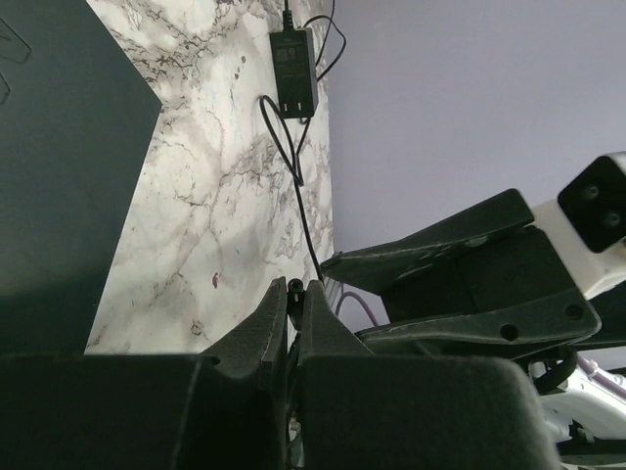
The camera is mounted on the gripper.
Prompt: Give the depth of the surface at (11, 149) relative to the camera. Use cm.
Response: 8.1 cm

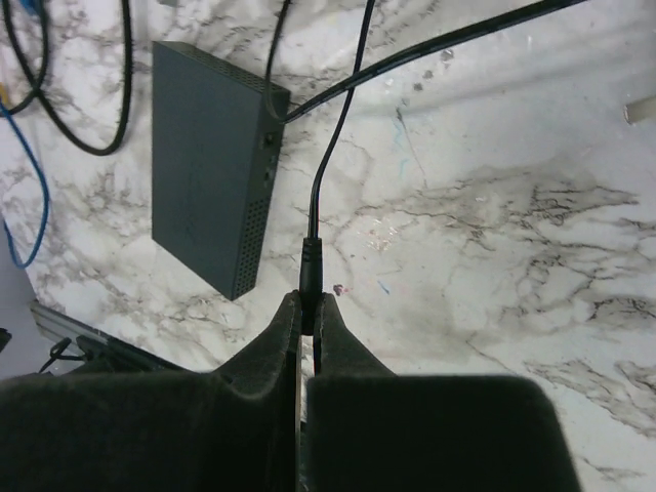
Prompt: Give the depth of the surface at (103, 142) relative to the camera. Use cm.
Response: 38.4 cm

